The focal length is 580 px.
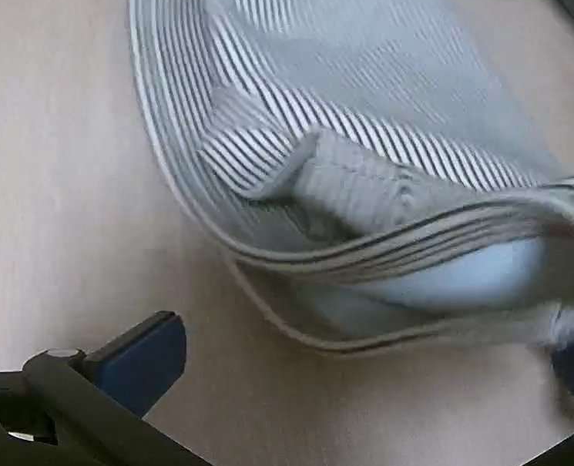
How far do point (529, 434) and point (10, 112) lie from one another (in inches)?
10.34

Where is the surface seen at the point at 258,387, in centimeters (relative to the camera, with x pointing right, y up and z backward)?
(-1.1, -5.5, -20.2)

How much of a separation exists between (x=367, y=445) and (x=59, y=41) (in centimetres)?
22.9

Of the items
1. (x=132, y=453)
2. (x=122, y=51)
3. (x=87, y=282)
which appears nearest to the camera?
(x=132, y=453)

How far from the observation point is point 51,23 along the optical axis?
26.5 cm

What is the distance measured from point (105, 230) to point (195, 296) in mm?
43

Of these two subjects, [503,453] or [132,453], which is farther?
[503,453]

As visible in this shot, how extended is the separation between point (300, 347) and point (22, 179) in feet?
0.419

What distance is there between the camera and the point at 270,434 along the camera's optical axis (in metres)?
0.193

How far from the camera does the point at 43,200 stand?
21.5 cm

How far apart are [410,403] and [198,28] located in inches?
8.10

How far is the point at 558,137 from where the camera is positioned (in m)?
0.347

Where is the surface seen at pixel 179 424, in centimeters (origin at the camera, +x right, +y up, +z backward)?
(-3.7, -6.4, -18.6)

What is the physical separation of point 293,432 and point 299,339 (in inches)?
1.32

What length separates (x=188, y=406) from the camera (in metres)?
0.191

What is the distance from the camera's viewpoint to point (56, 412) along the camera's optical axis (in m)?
0.082

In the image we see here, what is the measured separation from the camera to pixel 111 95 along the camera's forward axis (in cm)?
25.3

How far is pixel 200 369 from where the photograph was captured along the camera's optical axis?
0.199 m

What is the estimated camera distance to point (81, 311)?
0.195m

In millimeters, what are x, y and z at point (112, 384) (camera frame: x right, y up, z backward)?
(-33, -28, -103)

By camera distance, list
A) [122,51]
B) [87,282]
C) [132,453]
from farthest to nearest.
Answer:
[122,51] → [87,282] → [132,453]

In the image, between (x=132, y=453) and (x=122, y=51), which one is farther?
(x=122, y=51)
